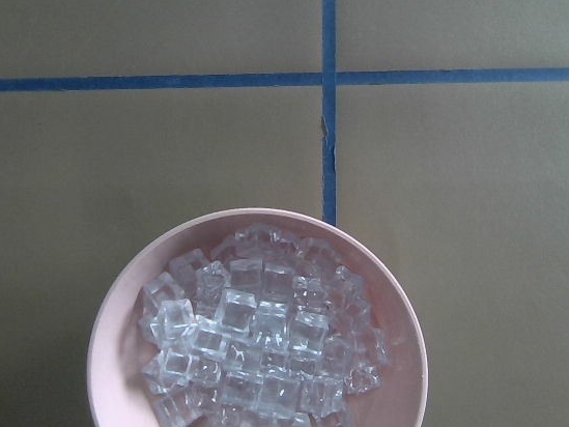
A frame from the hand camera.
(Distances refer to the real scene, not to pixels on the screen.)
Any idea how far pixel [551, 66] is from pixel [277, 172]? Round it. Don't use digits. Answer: Twenty-three centimetres.
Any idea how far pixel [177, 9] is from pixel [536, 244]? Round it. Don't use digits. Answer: Thirty-four centimetres.
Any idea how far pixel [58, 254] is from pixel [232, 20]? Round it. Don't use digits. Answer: Twenty-three centimetres.
